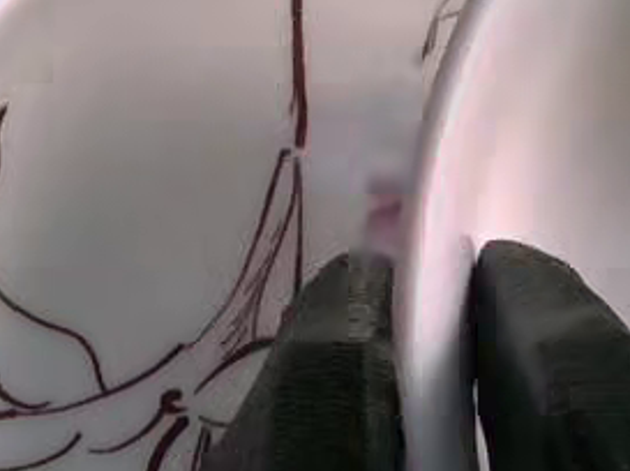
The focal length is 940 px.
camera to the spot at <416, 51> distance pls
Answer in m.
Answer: About 0.144 m.
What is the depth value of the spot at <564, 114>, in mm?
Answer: About 115 mm.
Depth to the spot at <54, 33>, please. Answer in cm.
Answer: About 12.1 cm.
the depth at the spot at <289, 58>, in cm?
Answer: About 14.0 cm.
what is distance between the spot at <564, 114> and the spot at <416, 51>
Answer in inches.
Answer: About 1.4 in.
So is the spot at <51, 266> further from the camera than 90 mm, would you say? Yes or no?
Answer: Yes.
